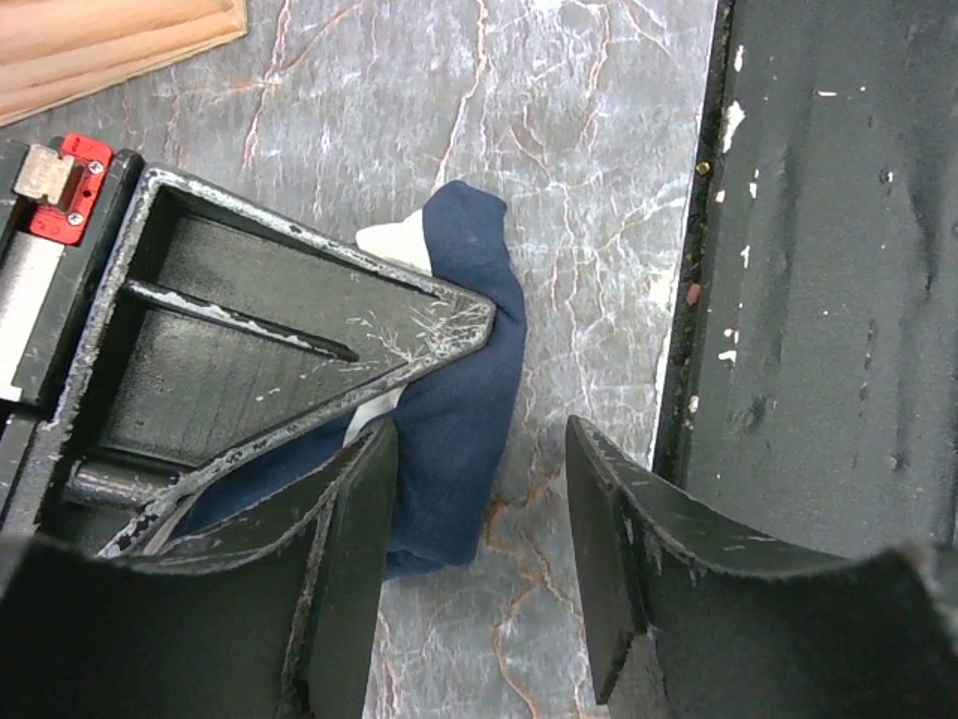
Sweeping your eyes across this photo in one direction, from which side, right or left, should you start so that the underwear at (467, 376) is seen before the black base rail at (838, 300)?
Left
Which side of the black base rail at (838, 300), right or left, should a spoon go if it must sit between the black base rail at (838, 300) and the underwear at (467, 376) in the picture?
Left
